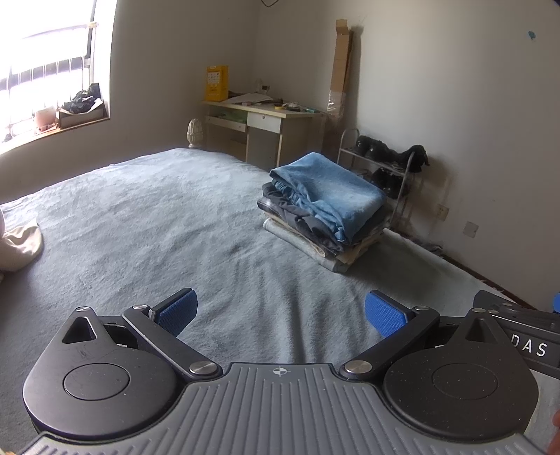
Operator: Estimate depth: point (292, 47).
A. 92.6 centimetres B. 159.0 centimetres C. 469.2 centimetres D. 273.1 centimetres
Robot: B. 159.0 centimetres
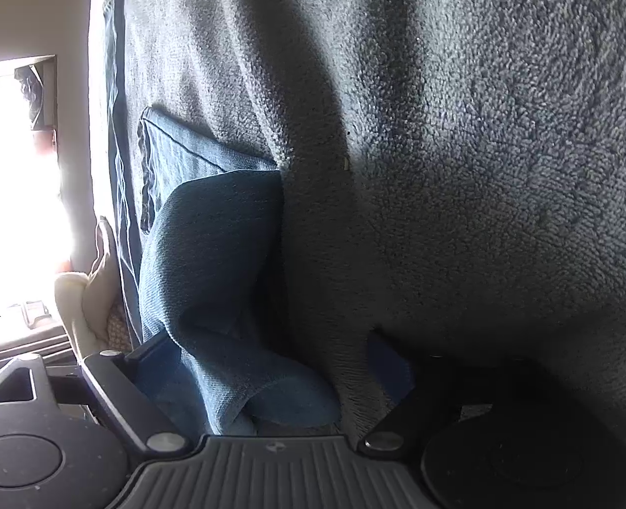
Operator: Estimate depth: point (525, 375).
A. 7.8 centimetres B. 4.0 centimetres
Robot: A. 7.8 centimetres
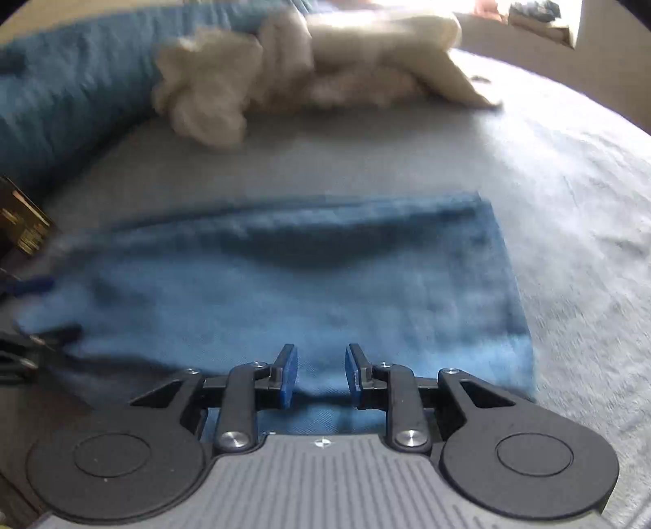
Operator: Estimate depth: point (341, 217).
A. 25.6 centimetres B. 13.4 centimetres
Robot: A. 25.6 centimetres
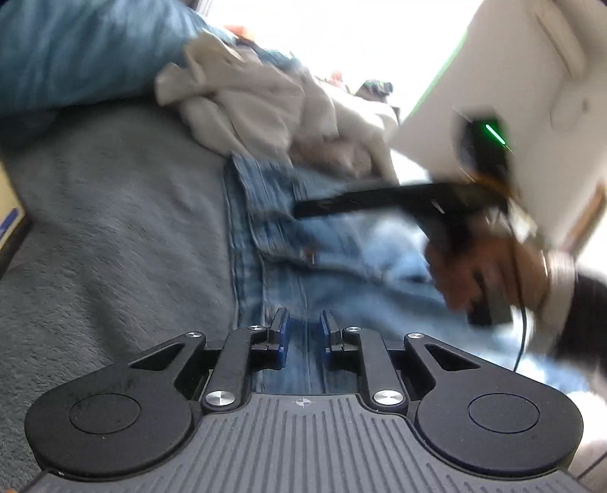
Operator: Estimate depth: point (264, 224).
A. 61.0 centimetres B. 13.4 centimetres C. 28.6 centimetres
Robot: C. 28.6 centimetres
